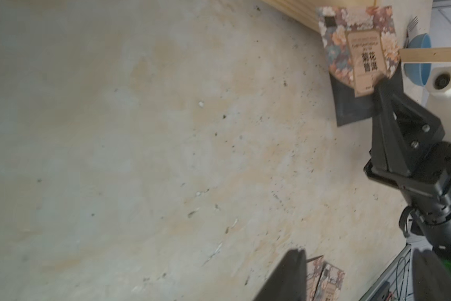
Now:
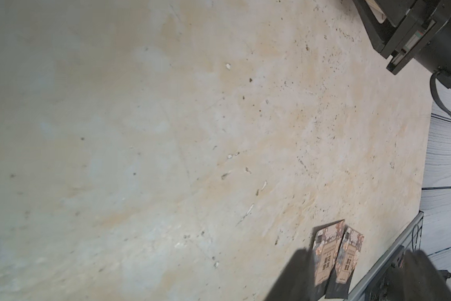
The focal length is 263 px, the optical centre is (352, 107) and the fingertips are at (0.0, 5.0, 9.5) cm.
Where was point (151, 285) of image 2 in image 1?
out of view
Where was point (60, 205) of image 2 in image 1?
[7, 251]
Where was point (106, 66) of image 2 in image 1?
[72, 109]
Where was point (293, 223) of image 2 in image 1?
[266, 261]
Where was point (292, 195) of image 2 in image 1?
[265, 231]
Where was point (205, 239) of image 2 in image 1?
[166, 282]
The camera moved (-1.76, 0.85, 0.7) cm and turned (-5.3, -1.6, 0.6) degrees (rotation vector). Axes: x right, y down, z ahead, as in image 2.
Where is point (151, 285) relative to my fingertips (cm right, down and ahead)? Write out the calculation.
Same point in image 1: out of view, so can't triangulate
Estimated depth ≈ 16.4 cm
Right of the camera ≈ -12.6 cm
Down from the camera ≈ 10.4 cm
From the fingertips = (right, down, depth) - fingertips = (-12.6, 10.4, 16.4) - (0.0, 5.0, 9.5) = (-12.6, 5.4, 6.9) cm
Is that point where the fingertips would close? no
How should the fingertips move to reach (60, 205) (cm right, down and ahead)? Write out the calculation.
Same point in image 1: (7, 251)
Lens distortion: small, but non-square pixels can throw off triangulation
Estimated depth ≈ 12.5 cm
Right of the camera ≈ -13.9 cm
Down from the camera ≈ 4.3 cm
From the fingertips = (right, down, depth) - fingertips = (-13.9, 4.3, 12.5) - (0.0, 5.0, 9.5) = (-13.9, -0.7, 3.0) cm
Is that point where the fingertips would close? no
